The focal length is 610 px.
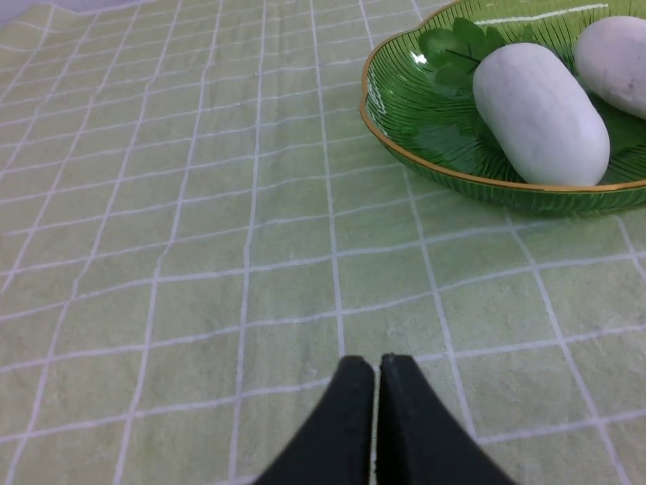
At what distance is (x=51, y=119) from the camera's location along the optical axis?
0.520 metres

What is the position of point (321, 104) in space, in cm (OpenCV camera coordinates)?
(-0.1, -10.3, 45.8)

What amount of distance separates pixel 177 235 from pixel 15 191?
0.150m

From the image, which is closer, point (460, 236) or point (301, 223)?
point (460, 236)

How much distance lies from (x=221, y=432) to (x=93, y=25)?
1.844ft

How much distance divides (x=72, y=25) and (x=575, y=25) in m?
0.530

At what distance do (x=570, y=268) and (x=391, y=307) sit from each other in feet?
0.289

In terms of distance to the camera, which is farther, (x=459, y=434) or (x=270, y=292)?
(x=270, y=292)

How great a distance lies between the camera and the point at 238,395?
26.9cm

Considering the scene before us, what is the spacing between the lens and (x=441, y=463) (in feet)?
0.254

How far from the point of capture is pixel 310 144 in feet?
1.370

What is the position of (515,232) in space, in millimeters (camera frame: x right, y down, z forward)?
(100, -5, 311)

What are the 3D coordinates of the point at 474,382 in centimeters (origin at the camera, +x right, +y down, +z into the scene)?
(6.3, 5.9, 24.9)

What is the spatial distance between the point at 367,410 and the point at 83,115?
48.3 centimetres

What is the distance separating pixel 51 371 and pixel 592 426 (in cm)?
24.4

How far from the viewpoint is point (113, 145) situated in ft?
1.529

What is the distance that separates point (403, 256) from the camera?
1.033ft

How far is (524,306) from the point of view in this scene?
274 millimetres

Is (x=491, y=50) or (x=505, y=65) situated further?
(x=491, y=50)

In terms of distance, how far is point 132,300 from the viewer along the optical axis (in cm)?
32.9

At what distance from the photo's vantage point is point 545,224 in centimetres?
31.0

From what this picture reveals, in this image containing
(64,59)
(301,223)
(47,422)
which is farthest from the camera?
(64,59)

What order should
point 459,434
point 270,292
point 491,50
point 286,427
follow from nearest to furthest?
point 459,434, point 286,427, point 270,292, point 491,50
